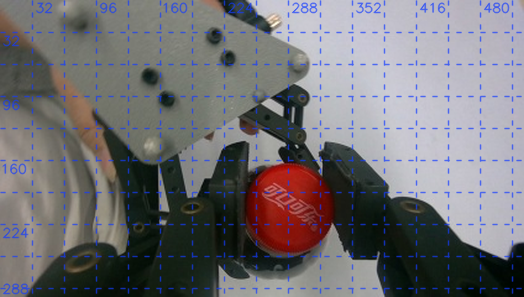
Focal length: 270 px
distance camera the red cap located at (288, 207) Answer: 10 centimeters
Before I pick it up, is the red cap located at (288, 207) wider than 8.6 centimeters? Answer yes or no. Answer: no
